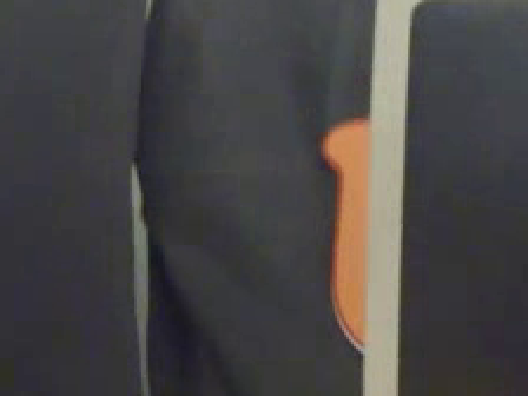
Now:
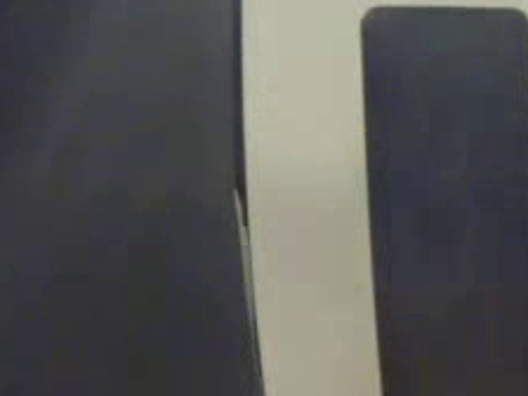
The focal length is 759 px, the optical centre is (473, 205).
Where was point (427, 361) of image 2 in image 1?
moved
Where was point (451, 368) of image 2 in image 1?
moved
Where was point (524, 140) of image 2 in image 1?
moved
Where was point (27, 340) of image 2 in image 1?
out of view
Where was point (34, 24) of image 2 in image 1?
out of view
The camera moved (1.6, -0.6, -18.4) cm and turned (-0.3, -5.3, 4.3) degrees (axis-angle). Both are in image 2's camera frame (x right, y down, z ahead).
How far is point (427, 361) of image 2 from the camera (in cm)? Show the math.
Match in image 1: it moved, so can't triangulate
Depth by eye ≈ 12.8 cm
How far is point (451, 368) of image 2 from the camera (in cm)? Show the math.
Match in image 1: it moved, so can't triangulate
Depth by eye ≈ 12.9 cm
